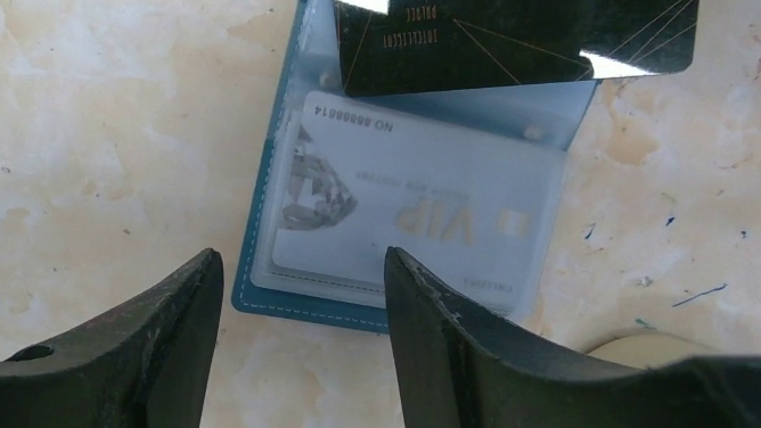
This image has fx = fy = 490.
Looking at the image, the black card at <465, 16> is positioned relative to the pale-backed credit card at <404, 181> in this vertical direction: up.
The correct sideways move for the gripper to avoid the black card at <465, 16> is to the left.
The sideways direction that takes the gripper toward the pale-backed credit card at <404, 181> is right.
